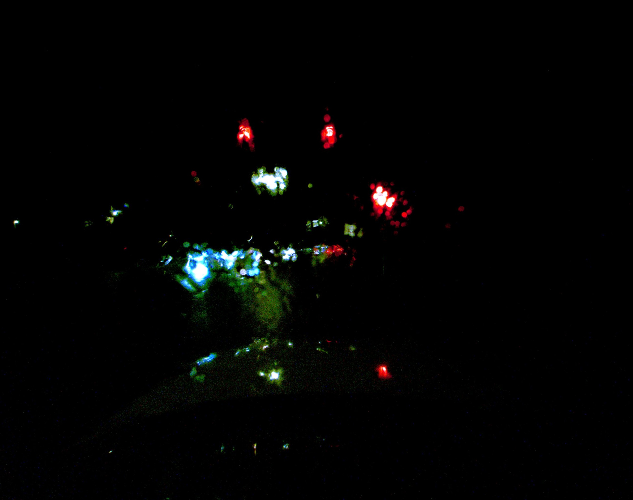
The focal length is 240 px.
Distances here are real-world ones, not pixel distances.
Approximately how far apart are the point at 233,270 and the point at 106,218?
19032mm

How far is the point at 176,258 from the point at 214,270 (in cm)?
2180

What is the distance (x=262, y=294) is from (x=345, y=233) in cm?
1740

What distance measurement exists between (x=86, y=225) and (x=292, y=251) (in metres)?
36.2

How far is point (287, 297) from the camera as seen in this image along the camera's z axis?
25.0 ft

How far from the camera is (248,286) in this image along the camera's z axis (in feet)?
31.5

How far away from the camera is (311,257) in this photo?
70750 mm

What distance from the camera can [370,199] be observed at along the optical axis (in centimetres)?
971

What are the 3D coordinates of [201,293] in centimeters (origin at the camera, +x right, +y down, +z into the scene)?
(-431, 159, 851)

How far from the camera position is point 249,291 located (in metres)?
8.78

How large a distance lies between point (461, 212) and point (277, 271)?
13045mm

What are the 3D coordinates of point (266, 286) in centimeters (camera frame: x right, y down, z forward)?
(-225, 155, 972)

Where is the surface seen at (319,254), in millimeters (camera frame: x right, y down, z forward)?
(-491, 1814, 70946)

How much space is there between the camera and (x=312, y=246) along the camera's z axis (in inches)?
2790

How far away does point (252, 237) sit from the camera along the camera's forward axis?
19568 mm

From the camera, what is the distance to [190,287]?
9.77 metres

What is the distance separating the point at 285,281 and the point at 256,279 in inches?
93.2

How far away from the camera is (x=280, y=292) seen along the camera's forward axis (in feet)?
27.7
